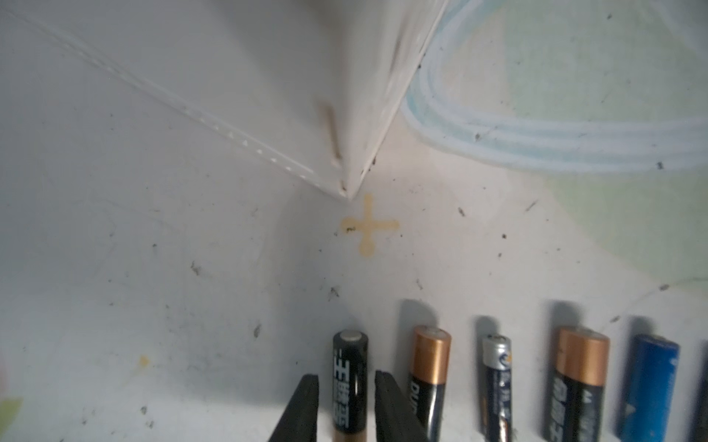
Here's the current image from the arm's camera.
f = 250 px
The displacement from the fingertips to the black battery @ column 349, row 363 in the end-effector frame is 0.0 centimetres right, 0.5 centimetres up and 0.1 centimetres back.
